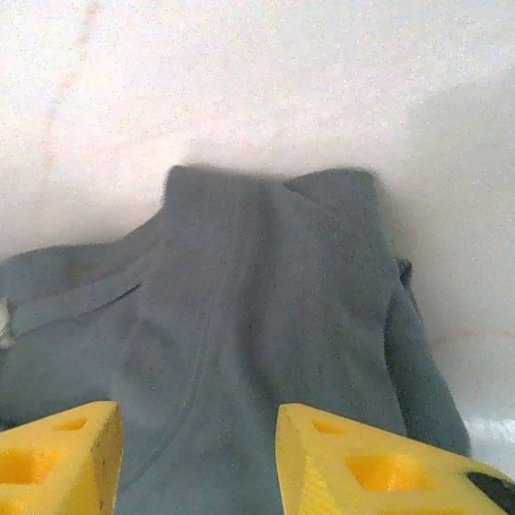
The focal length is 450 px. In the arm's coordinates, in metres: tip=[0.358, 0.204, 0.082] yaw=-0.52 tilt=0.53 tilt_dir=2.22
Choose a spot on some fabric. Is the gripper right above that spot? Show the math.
Fabric: pixel (261, 296)
Where the gripper would land: (267, 348)
Error right in the image ≈ -0.005 m
Error up in the image ≈ 0.013 m
Image right, in the arm's axes = (cos(yaw), sin(yaw)) = (cos(-0.52), sin(-0.52)) = (0.868, -0.497)
Image up, in the arm's axes = (-sin(yaw), cos(yaw)) = (0.497, 0.868)
Move = error right × image right + error up × image up = -0.005 × (0.868, -0.497) + 0.013 × (0.497, 0.868) = (0.002, 0.014) m
New position = tip + move = (0.358, 0.204) + (0.002, 0.014) = (0.360, 0.218) m
Distance to move = √(0.002² + 0.014²) = 0.014 m
Lined up (within 0.02 m)? 0.014 < 0.02, so yes
